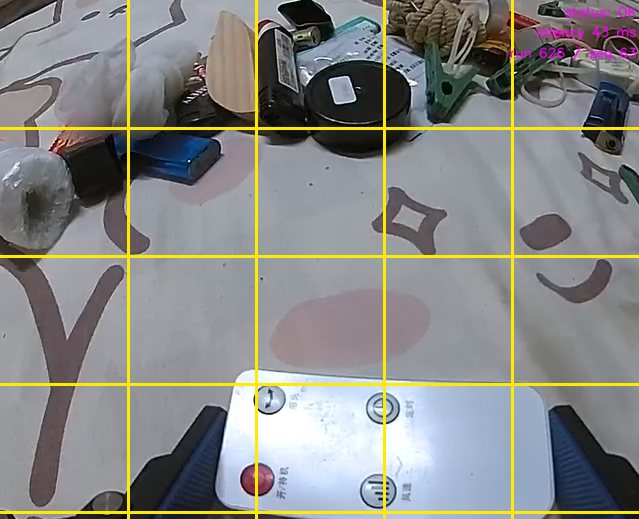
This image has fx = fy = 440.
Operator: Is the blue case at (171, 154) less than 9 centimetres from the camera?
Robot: No
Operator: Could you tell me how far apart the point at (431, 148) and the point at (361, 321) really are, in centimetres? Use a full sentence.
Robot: As the crow flies, the point at (431, 148) to the point at (361, 321) is 9.4 centimetres.
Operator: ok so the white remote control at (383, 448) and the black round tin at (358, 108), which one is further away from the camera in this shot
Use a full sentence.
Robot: Of the white remote control at (383, 448) and the black round tin at (358, 108), the more remote from the camera is the black round tin.
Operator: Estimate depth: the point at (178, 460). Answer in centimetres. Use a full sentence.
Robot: The range from the camera to the point at (178, 460) is 8.9 centimetres.
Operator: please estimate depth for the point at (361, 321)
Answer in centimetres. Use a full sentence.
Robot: The camera is separated from the point at (361, 321) by 13.4 centimetres.
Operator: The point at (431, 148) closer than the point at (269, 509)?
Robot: No
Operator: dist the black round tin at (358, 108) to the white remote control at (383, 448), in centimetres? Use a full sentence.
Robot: From the black round tin at (358, 108) to the white remote control at (383, 448) it is 14.0 centimetres.
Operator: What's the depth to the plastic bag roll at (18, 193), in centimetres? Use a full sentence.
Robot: The depth of the plastic bag roll at (18, 193) is 16.0 centimetres.
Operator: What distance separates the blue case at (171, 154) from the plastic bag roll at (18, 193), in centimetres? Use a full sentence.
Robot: The Euclidean distance from the blue case at (171, 154) to the plastic bag roll at (18, 193) measures 7.5 centimetres.
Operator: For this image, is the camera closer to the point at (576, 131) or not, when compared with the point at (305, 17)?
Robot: Yes
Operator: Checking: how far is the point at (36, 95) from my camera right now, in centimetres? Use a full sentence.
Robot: Looking through the camera, the point at (36, 95) is about 30.4 centimetres away.
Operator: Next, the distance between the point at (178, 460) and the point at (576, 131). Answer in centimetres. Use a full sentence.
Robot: The point at (178, 460) and the point at (576, 131) are 22.4 centimetres apart.
